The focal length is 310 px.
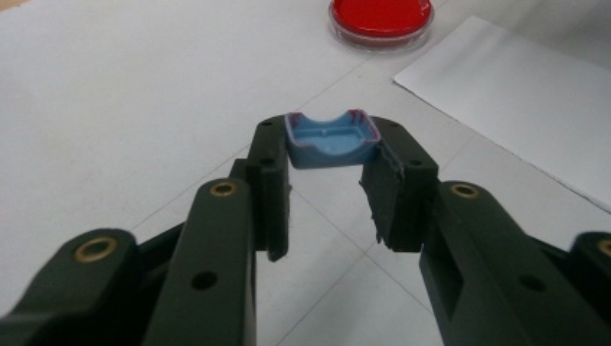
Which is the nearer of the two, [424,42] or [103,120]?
[103,120]

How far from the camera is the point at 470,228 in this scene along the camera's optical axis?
0.217 feet

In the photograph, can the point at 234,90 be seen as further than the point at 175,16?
No

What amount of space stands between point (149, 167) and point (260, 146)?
114 mm

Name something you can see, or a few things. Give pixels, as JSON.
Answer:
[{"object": "blue cap", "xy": [332, 140]}]

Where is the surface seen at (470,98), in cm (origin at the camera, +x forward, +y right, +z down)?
(19.8, 10.6, -4.7)

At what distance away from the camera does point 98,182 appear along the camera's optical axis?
0.569 feet

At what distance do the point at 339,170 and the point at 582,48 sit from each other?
0.205 m

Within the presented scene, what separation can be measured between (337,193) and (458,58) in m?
0.142

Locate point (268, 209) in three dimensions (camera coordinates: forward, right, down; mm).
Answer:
(85, -10, 10)

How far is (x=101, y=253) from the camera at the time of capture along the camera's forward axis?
0.194ft

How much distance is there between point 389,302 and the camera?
0.133 m

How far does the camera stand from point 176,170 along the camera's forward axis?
0.176 meters

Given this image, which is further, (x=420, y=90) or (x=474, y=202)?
(x=420, y=90)

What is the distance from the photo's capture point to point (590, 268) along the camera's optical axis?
0.061 m

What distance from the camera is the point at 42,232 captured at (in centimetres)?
15.7

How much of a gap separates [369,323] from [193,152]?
13.1 centimetres

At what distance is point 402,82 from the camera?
8.21 inches
